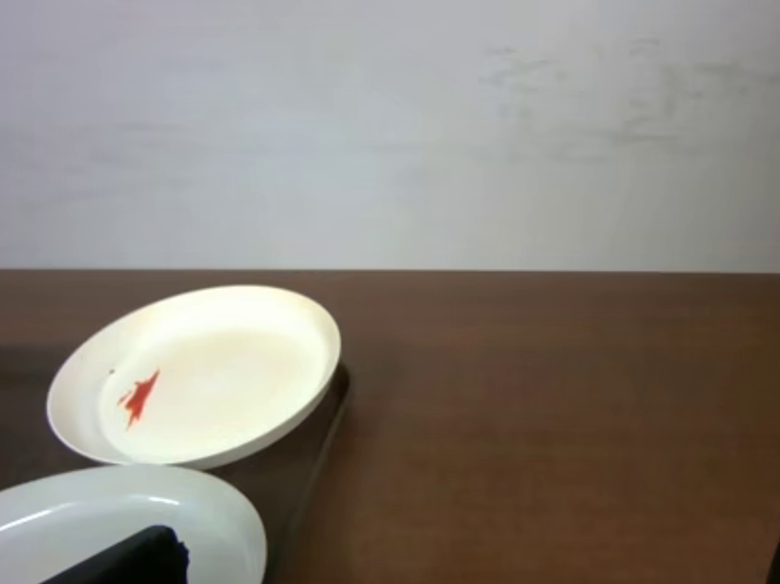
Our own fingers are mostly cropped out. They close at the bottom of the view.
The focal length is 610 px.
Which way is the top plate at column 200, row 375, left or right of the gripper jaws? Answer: Left, no doubt.
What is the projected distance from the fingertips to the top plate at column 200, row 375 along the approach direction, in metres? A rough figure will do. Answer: Approximately 0.32m.
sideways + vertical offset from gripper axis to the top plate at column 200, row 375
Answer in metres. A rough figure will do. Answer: You'd move 0.20m to the left and 0.14m down.
